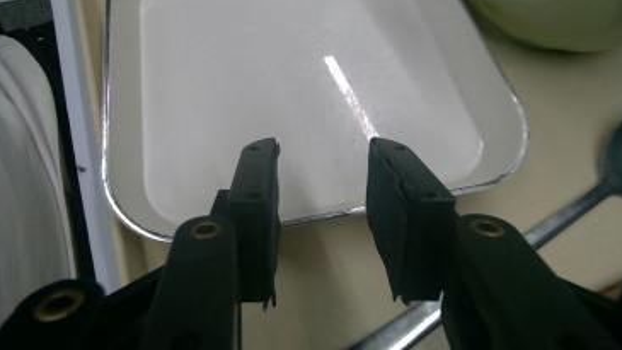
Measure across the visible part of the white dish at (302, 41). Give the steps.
Real span ≈ 17.3 cm
Edge pixels: (106, 90), (510, 90)
Span in pixels = 510 - 106 = 404 px
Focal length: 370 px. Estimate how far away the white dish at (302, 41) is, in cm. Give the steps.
Depth = focal length · real span / span in pixels = 370 · 17.3 / 404 = 15.8 cm
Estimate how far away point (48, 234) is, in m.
0.191
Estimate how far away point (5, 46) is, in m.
0.264
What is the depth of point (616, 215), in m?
0.139
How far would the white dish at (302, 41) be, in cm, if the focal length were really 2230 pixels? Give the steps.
Depth = focal length · real span / span in pixels = 2230 · 17.3 / 404 = 95.5 cm
